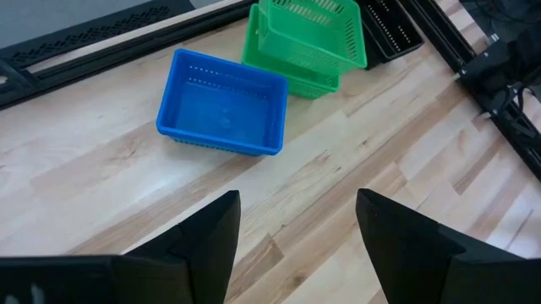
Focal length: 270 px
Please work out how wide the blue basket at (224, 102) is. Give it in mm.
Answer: 152
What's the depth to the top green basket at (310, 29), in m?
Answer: 0.448
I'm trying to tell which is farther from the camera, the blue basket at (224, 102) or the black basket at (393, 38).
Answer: black basket
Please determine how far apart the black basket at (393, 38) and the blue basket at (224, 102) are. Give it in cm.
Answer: 37.3
